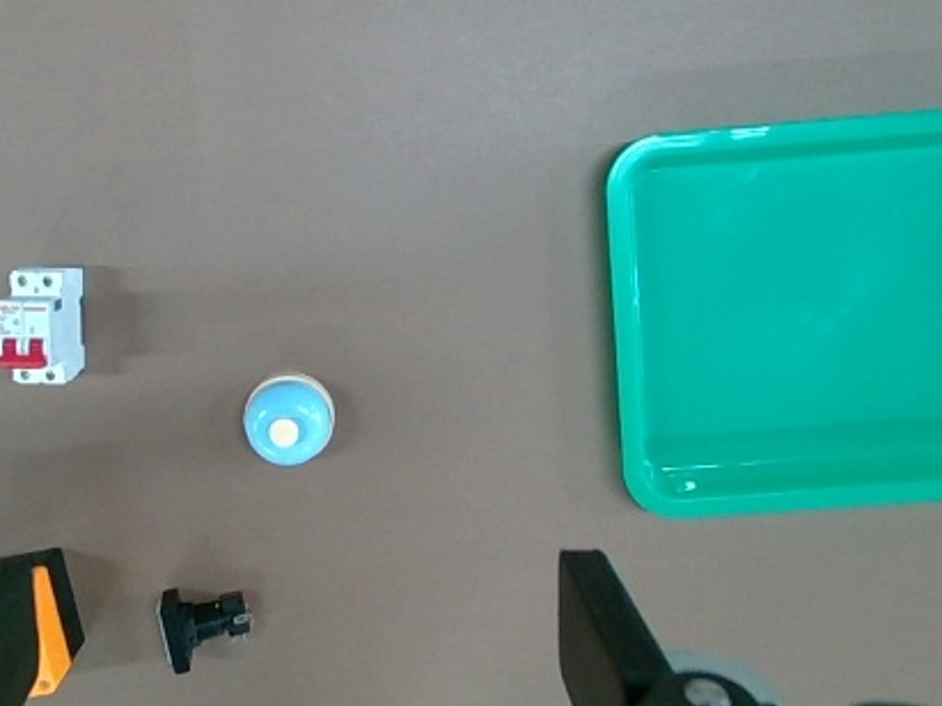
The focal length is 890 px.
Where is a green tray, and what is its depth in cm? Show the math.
Position in the image: (846, 299)
Endpoints: (841, 120), (868, 502)
Size in the image = √((868 - 841)² + (502 - 120)²) = 383 px
Physical size ≈ 26.2 cm
Depth = focal length × physical size / size in the image = 890 × 26.2 / 383 = 60.9 cm
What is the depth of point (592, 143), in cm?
61.5
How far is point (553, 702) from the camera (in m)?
0.66
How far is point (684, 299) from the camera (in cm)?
62.1
